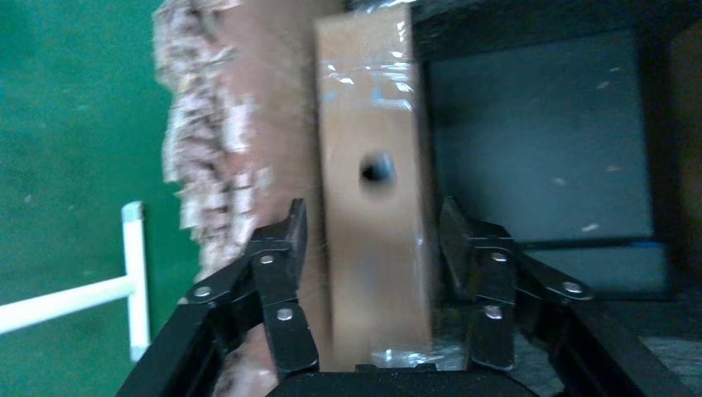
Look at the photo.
Input: How far away from the viewer does the spot at <553, 68> sit in millimetres?
Output: 267 millimeters
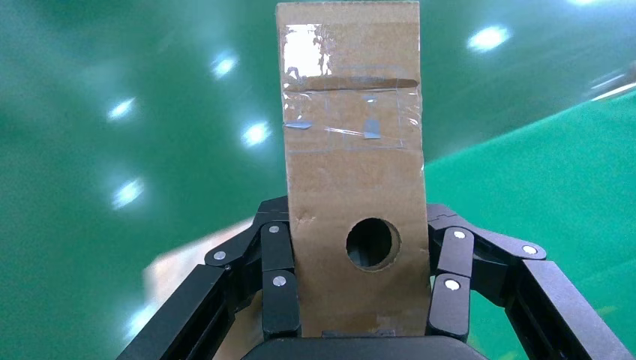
Input: How far away from the viewer does the spot at <274, 173> sit in millimetres?
Output: 706 millimeters
